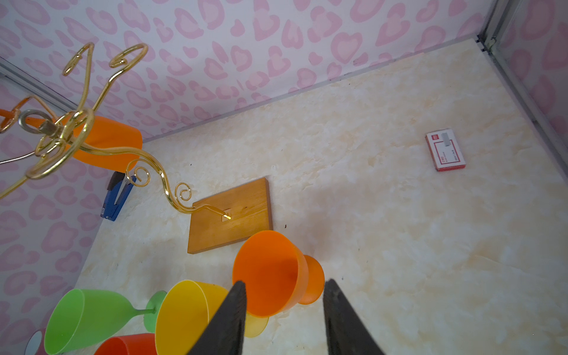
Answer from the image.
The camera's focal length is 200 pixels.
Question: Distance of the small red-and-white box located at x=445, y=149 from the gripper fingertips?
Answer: 39.4cm

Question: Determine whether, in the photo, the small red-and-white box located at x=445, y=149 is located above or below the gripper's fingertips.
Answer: above

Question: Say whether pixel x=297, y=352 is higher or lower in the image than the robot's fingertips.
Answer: lower

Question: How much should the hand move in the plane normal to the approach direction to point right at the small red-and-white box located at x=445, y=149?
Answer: 28.4cm right; 2.5cm down

